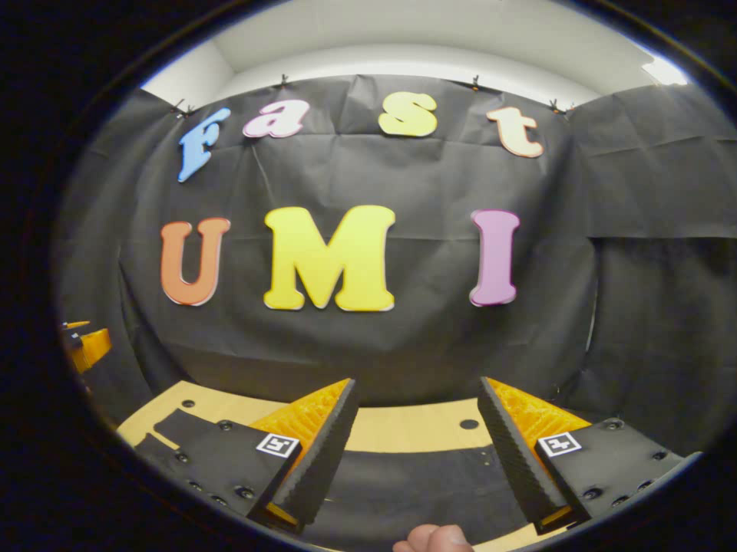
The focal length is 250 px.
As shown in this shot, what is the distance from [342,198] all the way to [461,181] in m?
0.367

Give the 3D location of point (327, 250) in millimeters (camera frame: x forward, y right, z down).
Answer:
(643, -110, -76)

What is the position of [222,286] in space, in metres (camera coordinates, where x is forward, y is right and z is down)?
(0.654, -0.449, 0.031)

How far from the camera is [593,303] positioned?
0.620 meters

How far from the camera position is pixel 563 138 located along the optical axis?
2.096 feet

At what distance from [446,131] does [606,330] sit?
101.4 cm

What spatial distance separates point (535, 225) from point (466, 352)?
0.521 meters

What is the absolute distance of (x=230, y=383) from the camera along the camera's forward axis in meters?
0.648

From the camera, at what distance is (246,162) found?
659mm

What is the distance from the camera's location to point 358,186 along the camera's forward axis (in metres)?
0.659

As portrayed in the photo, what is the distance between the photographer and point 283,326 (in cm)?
64.6

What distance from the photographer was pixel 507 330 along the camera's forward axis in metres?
0.663

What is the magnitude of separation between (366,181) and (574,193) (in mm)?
775

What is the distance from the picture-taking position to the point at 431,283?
64.1cm

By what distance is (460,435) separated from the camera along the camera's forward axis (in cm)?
48.2

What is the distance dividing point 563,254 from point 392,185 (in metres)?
0.637

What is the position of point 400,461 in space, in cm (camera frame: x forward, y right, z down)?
(39.6, 4.2, 46.8)

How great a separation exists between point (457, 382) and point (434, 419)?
0.167 m
